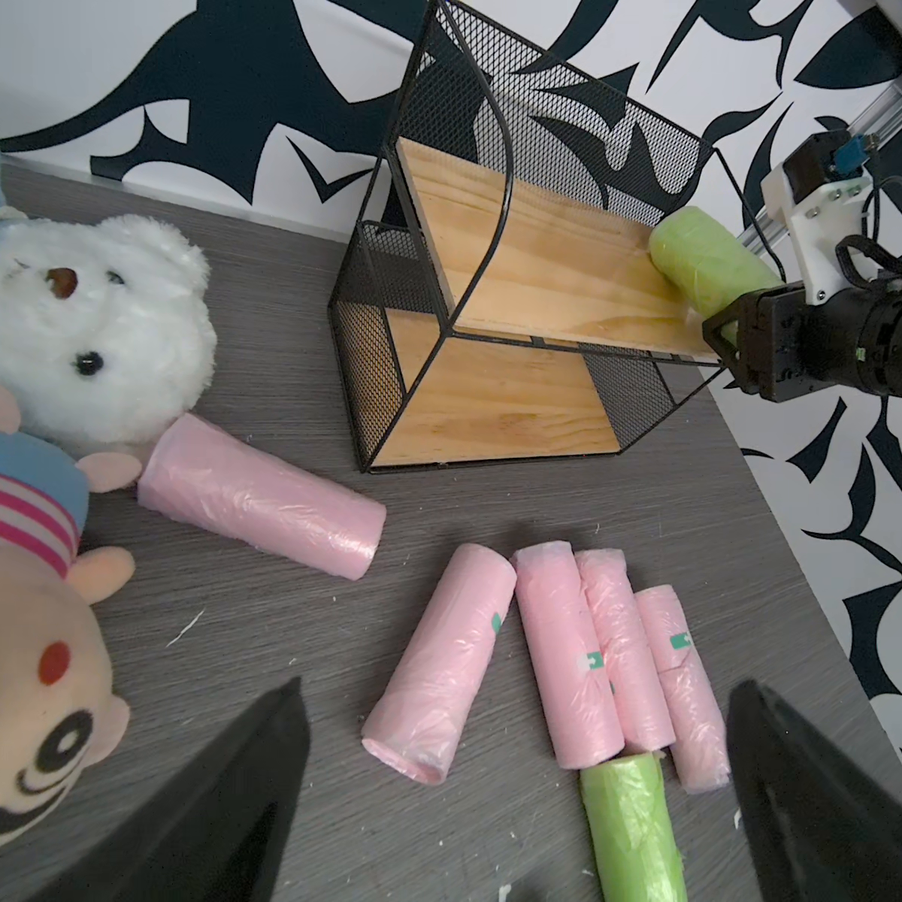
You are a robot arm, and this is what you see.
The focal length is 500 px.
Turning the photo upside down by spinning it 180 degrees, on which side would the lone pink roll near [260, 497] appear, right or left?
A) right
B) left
A)
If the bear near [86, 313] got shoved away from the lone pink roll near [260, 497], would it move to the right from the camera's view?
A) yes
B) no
B)
